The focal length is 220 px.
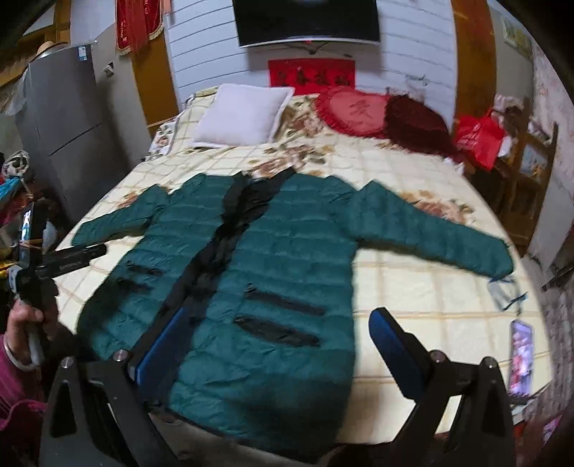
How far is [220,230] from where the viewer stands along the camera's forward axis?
16.28 inches

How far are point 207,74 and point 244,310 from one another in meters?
1.398

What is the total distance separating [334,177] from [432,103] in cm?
105.5

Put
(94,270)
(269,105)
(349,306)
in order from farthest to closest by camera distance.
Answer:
1. (269,105)
2. (94,270)
3. (349,306)

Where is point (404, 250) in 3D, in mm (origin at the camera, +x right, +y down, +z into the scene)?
(243, 10, 370)

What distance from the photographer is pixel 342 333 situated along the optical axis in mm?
249

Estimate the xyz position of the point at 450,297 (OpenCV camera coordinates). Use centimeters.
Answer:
(29.6, 8.9, 28.3)

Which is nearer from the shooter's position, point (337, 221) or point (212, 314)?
point (212, 314)

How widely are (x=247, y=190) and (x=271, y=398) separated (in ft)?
1.434

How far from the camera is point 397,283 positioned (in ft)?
1.053

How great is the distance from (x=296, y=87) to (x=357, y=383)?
133.0cm

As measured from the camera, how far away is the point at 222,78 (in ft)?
3.340

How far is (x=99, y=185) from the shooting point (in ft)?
3.824

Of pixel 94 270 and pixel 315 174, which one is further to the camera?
pixel 315 174

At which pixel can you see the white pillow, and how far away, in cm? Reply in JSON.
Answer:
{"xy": [244, 115], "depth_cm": 85.1}

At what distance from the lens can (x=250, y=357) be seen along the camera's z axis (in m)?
0.239

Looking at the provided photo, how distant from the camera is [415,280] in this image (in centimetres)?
32.0

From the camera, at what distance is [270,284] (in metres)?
0.321
